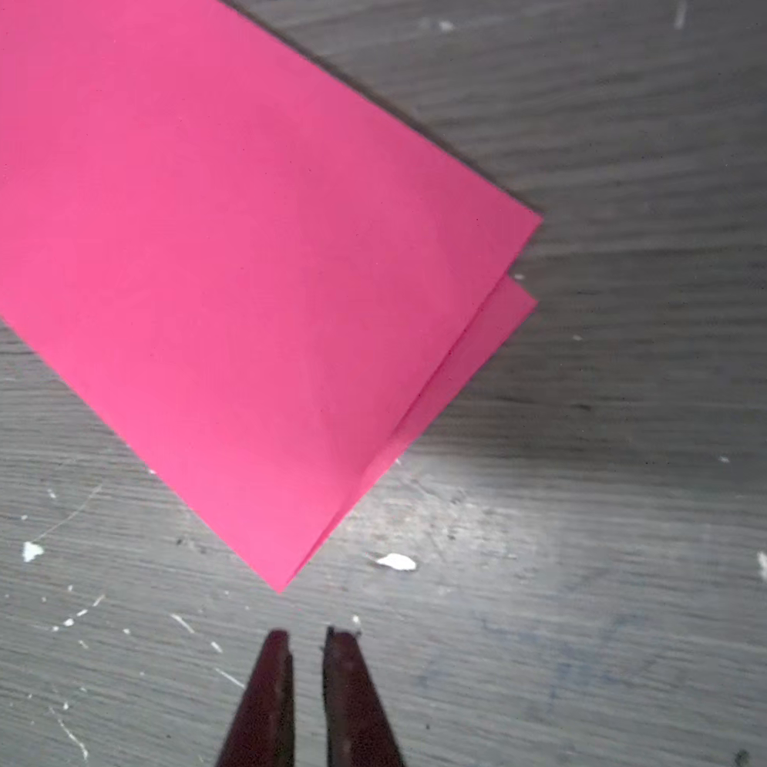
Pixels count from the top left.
Tell me the end-effector-frame translation to the pink paper seen at (168,214). Use centimetres.
Answer:
The move is 4.3 cm to the left, 5.9 cm up and 7.7 cm forward.
